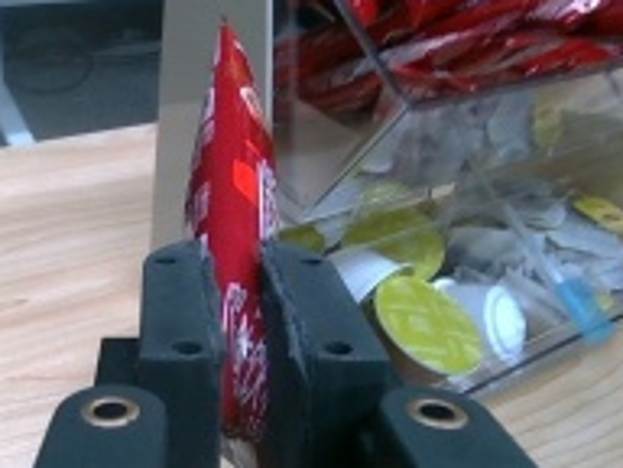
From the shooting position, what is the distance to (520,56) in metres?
0.252

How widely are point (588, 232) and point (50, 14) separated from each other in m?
2.042

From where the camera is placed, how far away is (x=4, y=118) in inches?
64.88

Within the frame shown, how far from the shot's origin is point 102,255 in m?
0.440

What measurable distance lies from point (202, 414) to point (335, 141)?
0.626 feet

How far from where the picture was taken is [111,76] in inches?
78.87

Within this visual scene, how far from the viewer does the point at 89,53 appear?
209.4cm

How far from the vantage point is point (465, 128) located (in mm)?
285

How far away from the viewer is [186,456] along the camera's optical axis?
0.245ft

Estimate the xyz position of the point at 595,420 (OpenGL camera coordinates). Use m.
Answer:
(0.150, -0.102, -0.418)

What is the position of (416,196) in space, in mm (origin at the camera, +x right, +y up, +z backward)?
(52, 19, -384)

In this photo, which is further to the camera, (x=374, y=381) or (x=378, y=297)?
(x=378, y=297)

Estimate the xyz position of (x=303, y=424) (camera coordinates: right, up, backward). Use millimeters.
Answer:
(-1, -20, -74)

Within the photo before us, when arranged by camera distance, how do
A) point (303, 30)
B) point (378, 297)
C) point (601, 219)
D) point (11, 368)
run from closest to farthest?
1. point (303, 30)
2. point (378, 297)
3. point (11, 368)
4. point (601, 219)

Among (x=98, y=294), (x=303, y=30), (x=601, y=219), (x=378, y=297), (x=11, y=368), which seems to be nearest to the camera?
(x=303, y=30)

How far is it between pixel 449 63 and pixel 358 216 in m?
0.125

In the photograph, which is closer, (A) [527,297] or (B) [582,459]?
(A) [527,297]

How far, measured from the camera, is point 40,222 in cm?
45.2

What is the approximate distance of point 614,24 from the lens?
0.858 feet

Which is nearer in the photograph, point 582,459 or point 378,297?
point 378,297

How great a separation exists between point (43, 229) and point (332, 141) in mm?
266

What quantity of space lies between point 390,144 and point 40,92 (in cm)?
180.8

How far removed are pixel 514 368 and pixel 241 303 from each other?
25.0 centimetres
